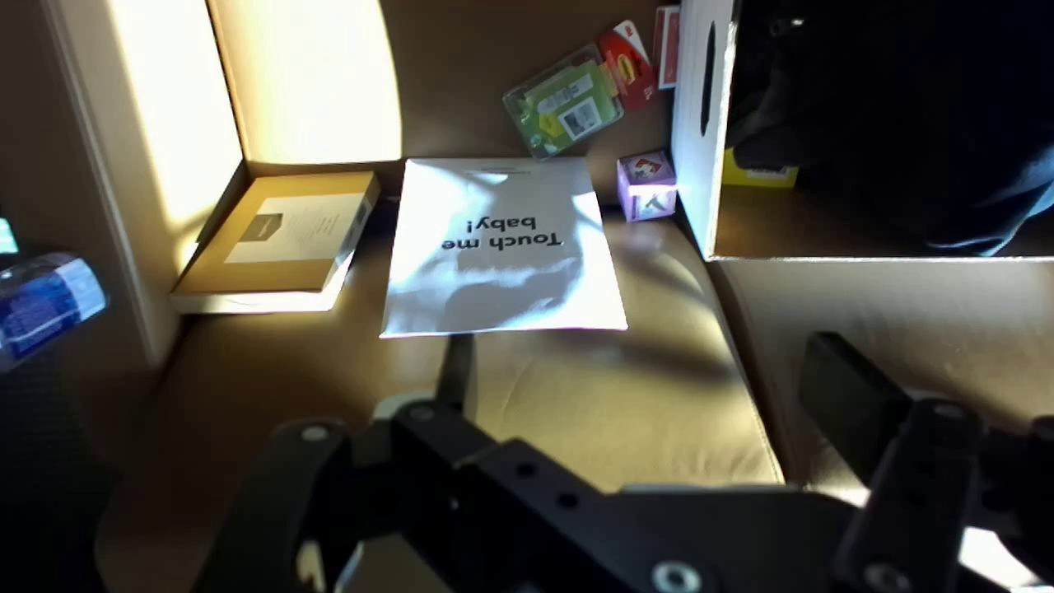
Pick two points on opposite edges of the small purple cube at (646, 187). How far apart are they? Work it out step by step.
True size ~ 8.5 cm
Edges: (641, 154), (652, 217)
Size in pixels = sqrt((652 - 641)**2 + (217 - 154)**2) = 64 px
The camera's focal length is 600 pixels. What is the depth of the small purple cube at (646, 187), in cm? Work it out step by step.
Distance = focal length * true size / size in pixels = 600 * 8.5 / 64 = 79.7 cm
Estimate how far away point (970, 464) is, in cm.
9.4
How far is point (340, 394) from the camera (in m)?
0.557
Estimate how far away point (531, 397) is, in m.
0.552
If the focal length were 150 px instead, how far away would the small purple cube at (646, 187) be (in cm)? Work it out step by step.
Distance = focal length * true size / size in pixels = 150 * 8.5 / 64 = 19.9 cm
